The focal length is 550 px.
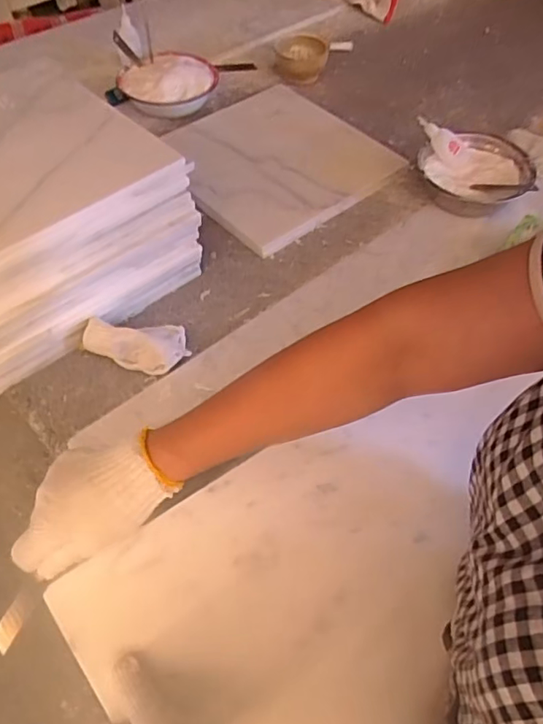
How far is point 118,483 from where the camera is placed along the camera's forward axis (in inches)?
16.12

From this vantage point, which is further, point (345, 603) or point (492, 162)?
point (492, 162)

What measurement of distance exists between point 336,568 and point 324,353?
22.1 centimetres

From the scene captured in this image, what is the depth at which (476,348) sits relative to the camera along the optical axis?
34.7 centimetres

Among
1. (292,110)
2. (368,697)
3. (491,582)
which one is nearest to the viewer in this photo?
(491,582)

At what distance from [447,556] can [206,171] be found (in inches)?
24.80

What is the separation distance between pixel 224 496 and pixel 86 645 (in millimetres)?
162

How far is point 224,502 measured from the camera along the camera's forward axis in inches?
19.49

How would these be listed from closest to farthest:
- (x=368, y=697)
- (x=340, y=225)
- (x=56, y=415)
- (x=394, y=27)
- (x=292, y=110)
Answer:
(x=368, y=697)
(x=56, y=415)
(x=340, y=225)
(x=292, y=110)
(x=394, y=27)

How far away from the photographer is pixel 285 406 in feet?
1.305

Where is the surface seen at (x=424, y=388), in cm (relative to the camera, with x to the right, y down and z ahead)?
(11.1, 2.0, 39.8)

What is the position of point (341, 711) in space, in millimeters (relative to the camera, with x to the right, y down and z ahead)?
(59, 292, 441)

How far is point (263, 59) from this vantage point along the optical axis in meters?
1.091

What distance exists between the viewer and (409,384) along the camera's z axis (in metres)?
0.394

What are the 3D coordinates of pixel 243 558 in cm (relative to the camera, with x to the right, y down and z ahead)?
(-2.5, 17.4, 47.6)

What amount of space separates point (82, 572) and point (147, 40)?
1032mm

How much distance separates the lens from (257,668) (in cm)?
44.0

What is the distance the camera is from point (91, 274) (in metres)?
0.625

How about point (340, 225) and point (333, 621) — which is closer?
point (333, 621)

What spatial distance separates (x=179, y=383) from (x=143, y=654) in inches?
11.30

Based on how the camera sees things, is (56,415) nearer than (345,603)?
No

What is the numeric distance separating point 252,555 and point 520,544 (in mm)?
277

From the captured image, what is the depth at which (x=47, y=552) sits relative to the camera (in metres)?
0.416
